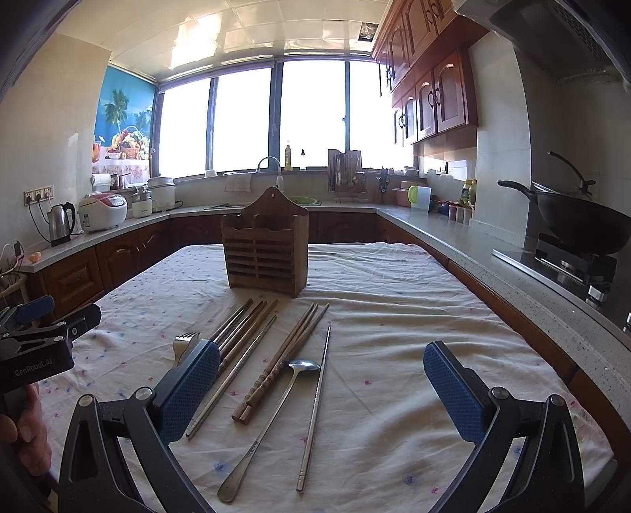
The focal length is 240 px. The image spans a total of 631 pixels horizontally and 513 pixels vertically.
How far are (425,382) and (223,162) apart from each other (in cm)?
237.9

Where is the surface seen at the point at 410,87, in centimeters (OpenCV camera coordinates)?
(62.5, -115.5, 125.9)

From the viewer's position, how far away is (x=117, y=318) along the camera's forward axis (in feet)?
0.991

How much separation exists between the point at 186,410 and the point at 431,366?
0.332 feet

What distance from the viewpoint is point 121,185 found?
1.459 meters

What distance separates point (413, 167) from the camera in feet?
6.320

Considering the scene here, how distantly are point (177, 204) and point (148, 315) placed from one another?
197.0 cm

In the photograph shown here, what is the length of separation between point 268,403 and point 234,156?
7.539ft

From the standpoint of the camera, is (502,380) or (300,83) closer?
(502,380)

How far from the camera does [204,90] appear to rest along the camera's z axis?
186.5 centimetres

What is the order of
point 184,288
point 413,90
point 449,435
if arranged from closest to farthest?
point 449,435
point 184,288
point 413,90

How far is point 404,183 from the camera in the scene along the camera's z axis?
5.723 feet

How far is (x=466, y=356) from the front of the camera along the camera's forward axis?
23.7cm

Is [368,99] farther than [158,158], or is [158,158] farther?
[158,158]

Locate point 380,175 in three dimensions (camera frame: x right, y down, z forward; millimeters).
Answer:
(494, -627, 1761)

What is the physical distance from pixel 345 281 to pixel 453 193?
4.439ft

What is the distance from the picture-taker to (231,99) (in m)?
1.920

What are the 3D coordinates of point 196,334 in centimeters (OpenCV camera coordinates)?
(-15.6, 9.9, 28.0)

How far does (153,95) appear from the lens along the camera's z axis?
1729mm

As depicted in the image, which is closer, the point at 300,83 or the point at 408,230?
the point at 408,230

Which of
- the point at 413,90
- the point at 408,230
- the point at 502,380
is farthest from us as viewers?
the point at 413,90

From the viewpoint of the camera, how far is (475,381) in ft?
0.211

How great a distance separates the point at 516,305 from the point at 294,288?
14.97 inches
